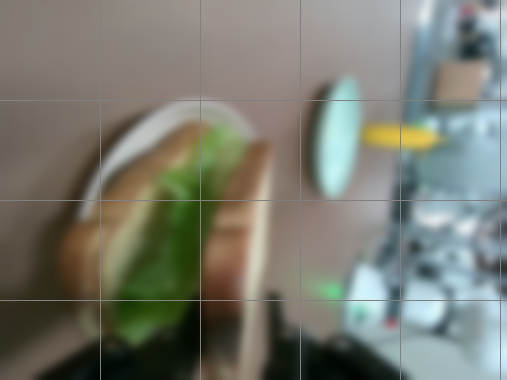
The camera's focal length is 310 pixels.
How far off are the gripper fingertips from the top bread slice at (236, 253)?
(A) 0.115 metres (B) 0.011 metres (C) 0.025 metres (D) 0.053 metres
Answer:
D
